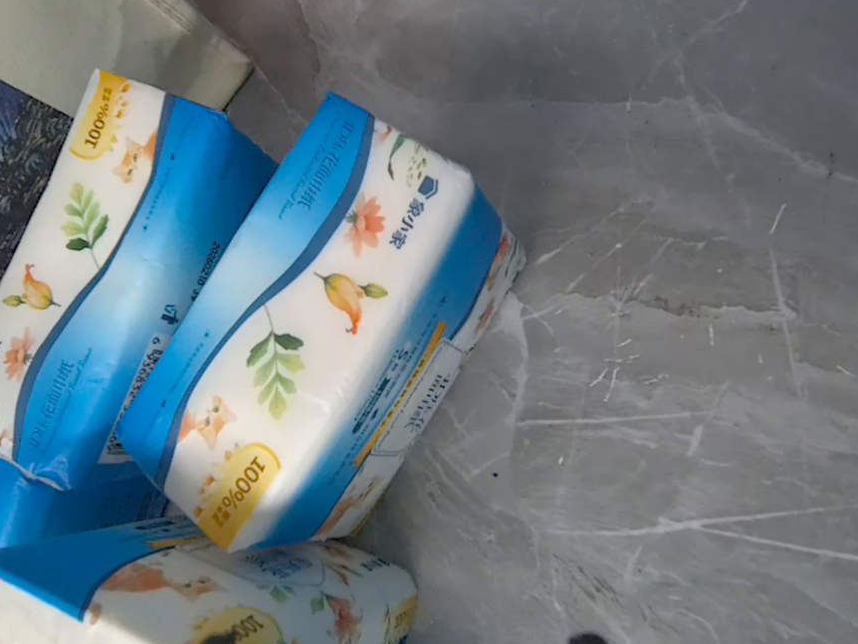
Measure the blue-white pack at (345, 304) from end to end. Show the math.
True size ~ 12.7 cm
Opposite edges: (205, 531), (438, 155)
Size in pixels = sqrt((438 - 205)**2 + (531 - 155)**2) = 442 px
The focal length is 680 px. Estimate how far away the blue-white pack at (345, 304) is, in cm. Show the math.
Distance from the camera = focal length * true size / size in pixels = 680 * 12.7 / 442 = 19.5 cm
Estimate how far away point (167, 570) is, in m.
0.19
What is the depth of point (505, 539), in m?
0.26
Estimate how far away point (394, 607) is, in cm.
24.9
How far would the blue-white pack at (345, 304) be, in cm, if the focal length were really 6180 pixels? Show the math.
Distance from the camera = focal length * true size / size in pixels = 6180 * 12.7 / 442 = 177.6 cm
